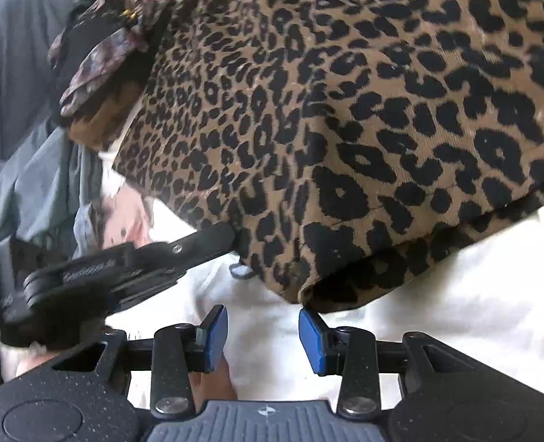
The surface at (484, 154) is how far from the camera? 5.0 inches.
How far is the surface at (371, 315) located from the surface at (484, 154)? 4.1 inches.
What distance is the surface at (371, 315) from the camera at? 6.6 inches.
By what amount is the surface at (377, 79) deeper than the surface at (470, 258)? 0.9 inches.
Find the distance between the surface at (207, 83) and the surface at (522, 97). 10.4 inches.
